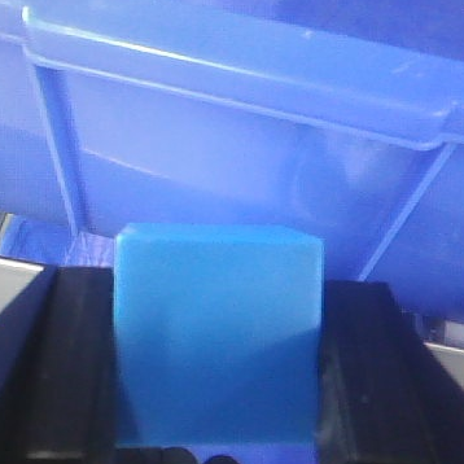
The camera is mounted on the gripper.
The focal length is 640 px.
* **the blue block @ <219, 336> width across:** 32 millimeters
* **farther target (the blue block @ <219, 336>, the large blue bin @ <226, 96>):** the large blue bin
